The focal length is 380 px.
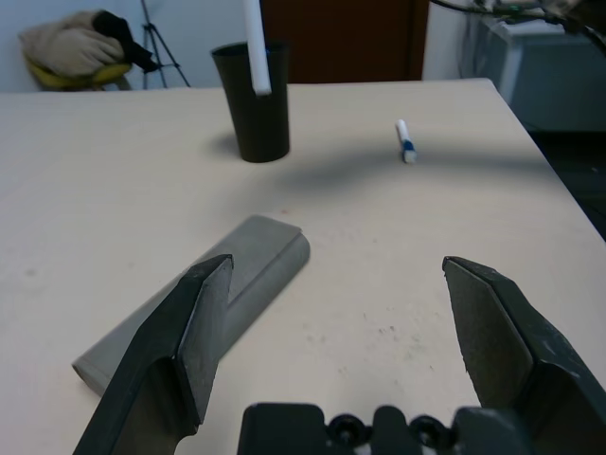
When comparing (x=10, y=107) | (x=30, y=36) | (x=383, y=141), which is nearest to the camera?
(x=383, y=141)

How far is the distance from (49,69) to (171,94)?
1.081m

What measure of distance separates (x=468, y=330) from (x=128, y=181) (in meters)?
0.401

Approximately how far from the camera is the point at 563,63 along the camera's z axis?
1.738 m

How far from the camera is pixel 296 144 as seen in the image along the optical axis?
0.453 meters

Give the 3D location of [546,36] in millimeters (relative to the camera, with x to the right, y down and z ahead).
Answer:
(786, -613, 1188)

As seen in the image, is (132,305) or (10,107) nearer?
(132,305)

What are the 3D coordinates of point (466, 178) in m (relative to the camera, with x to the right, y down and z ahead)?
(0.155, -0.046, 0.351)

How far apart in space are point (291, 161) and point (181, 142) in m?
0.173

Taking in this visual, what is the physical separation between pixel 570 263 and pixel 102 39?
1.672 metres

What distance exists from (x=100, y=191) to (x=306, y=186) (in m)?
0.224

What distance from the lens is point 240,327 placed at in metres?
0.221

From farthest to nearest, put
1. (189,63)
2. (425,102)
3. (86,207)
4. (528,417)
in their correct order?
1. (189,63)
2. (425,102)
3. (86,207)
4. (528,417)

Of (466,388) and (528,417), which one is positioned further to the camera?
(466,388)

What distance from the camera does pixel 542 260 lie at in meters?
0.253

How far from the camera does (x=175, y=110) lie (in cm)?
61.6

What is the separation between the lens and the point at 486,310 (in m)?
0.092

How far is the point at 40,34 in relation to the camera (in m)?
1.383

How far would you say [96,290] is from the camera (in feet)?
0.889

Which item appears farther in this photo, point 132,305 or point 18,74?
point 18,74

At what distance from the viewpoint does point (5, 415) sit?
19.6cm

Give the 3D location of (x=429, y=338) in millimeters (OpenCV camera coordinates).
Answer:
(72, 63, 210)

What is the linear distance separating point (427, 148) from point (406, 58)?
1.319m
